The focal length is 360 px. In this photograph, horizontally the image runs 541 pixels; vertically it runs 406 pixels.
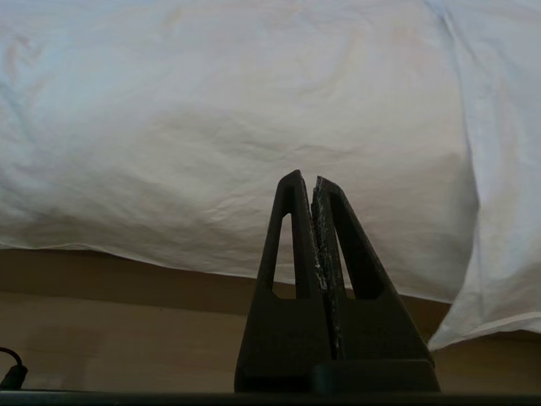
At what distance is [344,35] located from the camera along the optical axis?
0.461 meters

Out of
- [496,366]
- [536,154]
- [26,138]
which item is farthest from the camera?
[496,366]

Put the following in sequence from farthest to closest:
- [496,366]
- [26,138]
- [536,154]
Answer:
1. [496,366]
2. [26,138]
3. [536,154]

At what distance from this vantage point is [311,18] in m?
0.525

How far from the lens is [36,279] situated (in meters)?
0.844

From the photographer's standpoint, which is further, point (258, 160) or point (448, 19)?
point (448, 19)

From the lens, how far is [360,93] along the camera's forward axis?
405 millimetres

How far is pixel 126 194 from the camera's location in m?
0.420

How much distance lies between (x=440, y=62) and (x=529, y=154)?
151 millimetres

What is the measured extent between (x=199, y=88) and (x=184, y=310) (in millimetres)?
607

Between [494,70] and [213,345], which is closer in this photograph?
[494,70]

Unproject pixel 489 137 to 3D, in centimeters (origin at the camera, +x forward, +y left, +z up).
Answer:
(37.2, -23.0, 6.9)

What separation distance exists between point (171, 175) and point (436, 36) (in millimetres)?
386

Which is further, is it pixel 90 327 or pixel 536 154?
pixel 90 327

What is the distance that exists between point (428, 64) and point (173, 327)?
0.740m

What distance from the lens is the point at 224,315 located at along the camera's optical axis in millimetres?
866

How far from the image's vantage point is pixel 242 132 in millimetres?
403

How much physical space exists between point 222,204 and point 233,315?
1.724ft

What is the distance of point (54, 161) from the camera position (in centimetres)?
42.0

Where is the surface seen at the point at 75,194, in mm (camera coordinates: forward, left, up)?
(426, 224, 10)

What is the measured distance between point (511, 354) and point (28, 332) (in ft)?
3.544

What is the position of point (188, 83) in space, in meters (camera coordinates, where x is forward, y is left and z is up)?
(0.423, 0.094, 0.136)

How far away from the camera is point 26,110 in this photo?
1.410 feet
